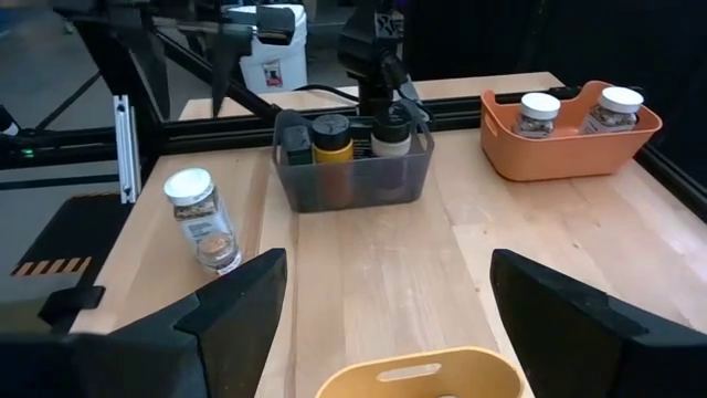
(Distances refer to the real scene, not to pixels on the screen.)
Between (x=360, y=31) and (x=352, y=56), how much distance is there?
3.5 centimetres

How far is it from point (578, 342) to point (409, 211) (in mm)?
394

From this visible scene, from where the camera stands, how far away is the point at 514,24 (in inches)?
45.09

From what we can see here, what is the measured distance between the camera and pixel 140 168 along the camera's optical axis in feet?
1.743

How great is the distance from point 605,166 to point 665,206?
83 mm

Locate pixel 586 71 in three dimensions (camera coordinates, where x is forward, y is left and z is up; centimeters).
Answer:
(118.1, -76.4, 42.9)

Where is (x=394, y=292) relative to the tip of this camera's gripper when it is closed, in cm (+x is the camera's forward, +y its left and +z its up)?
(26.8, -3.0, -7.8)

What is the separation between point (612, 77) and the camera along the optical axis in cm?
119.1

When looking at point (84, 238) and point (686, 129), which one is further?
point (84, 238)

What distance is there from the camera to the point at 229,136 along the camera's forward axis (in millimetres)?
585

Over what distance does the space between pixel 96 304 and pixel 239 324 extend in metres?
0.401

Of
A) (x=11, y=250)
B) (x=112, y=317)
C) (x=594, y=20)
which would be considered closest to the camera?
(x=112, y=317)

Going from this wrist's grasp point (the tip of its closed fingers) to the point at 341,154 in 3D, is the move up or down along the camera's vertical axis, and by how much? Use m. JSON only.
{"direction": "up", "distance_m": 0.072}

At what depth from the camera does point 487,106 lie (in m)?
0.496

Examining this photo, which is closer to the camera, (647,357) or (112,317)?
(647,357)

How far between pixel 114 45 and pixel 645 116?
699 mm

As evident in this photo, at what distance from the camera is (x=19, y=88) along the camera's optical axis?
8.229 ft

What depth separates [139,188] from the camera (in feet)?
1.679

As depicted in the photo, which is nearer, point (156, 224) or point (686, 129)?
point (156, 224)

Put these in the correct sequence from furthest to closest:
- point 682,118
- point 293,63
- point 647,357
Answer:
1. point 293,63
2. point 682,118
3. point 647,357

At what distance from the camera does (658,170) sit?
486 mm

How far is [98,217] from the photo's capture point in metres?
1.655

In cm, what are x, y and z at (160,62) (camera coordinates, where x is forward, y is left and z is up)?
(29.5, 16.2, 11.4)

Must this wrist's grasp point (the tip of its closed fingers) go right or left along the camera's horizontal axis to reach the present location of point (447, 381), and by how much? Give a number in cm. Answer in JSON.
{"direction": "right", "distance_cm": 5.8}

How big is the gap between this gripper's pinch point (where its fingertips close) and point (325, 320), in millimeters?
271

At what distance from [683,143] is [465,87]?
4.067ft

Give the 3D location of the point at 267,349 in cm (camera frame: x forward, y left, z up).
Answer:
(9.1, 2.3, -3.8)
